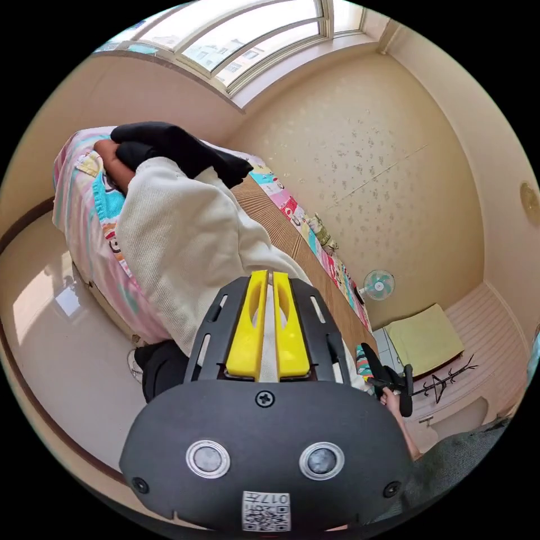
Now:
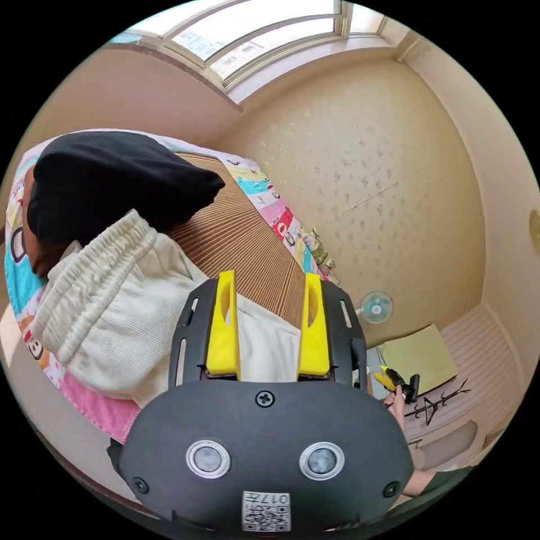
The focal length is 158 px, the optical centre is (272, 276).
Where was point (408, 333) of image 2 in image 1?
[413, 312]
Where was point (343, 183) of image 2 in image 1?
[340, 172]
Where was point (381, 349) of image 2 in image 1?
[387, 329]
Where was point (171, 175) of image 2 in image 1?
[225, 158]
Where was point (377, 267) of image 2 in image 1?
[377, 247]
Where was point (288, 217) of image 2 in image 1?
[293, 205]
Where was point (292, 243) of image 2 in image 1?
[298, 224]
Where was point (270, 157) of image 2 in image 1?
[273, 152]
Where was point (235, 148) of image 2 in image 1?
[242, 147]
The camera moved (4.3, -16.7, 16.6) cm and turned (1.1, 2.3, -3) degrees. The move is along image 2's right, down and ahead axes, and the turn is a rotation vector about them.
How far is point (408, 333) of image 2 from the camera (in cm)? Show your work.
Match in image 1: (413, 312)
Lens distortion: too large to triangulate
Estimated depth ≈ 203.4 cm
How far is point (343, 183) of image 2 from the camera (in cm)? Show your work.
Match in image 1: (340, 172)
Lens distortion: too large to triangulate
Estimated depth ≈ 137.4 cm
